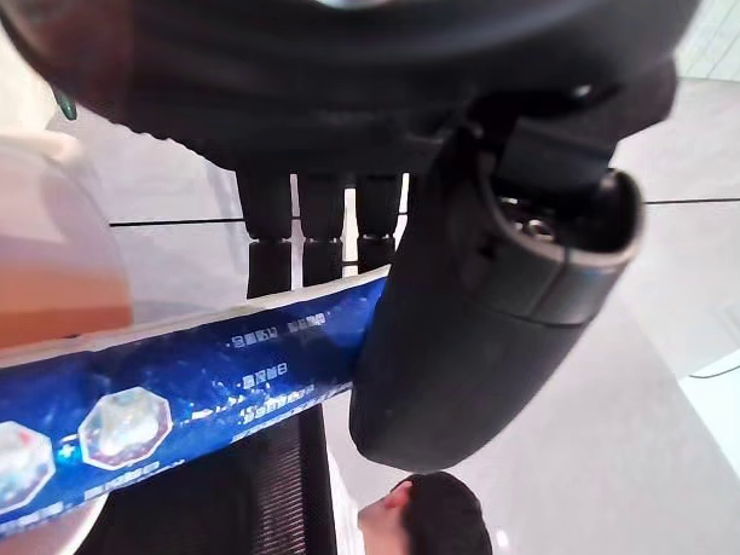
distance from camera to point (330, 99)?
Looks like 49 mm.
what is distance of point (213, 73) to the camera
I'd estimate 46 mm.
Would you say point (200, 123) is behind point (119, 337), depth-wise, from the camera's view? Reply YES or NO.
NO
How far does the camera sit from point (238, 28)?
The depth is 41 mm.
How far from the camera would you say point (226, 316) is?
About 96 mm.
